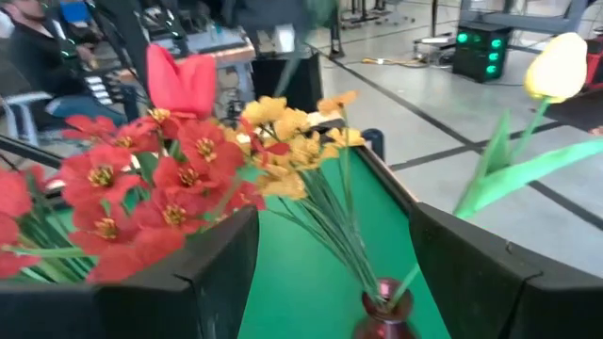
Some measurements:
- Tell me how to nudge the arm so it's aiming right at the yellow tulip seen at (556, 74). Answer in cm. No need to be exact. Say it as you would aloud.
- right: seventeen centimetres, then up: four centimetres
